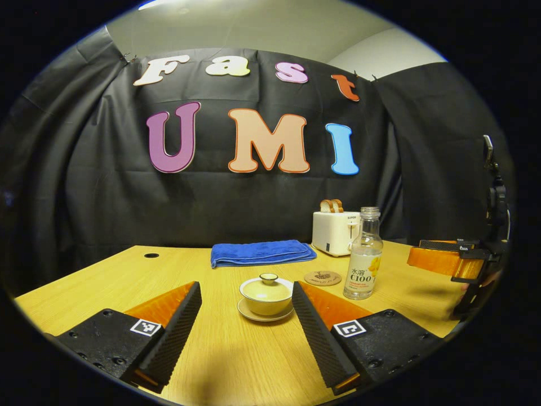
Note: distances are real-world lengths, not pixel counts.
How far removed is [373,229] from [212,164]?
586 millimetres

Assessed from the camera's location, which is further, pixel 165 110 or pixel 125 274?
pixel 165 110

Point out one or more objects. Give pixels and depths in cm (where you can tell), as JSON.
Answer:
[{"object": "cream toaster", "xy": [334, 230], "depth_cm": 54.9}, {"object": "folded blue towel", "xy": [262, 252], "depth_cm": 56.5}, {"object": "round brown coaster", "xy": [323, 278], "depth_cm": 38.4}, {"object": "wooden table", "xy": [85, 287]}, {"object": "cream teacup", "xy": [266, 295], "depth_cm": 22.4}, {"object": "uncapped clear water bottle", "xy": [363, 261]}]

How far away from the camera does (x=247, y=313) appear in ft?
0.737

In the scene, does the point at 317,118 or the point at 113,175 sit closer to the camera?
the point at 113,175

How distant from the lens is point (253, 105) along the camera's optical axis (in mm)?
673

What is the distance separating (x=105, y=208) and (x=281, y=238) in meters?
0.744

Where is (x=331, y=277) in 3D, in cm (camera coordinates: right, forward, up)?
(15.1, 38.3, -20.0)

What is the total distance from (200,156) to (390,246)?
886 millimetres

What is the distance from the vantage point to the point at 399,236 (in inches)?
31.88

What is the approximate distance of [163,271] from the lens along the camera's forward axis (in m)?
0.388

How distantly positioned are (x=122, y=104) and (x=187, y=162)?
0.528 metres

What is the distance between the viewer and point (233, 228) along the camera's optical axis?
26.41 inches

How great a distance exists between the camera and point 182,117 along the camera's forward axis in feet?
1.942

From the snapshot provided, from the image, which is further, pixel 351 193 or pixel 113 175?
pixel 351 193

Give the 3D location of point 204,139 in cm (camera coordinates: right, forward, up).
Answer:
(-25.0, 63.4, 28.6)

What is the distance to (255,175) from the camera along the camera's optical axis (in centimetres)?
68.3

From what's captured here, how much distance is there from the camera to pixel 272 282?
0.249m
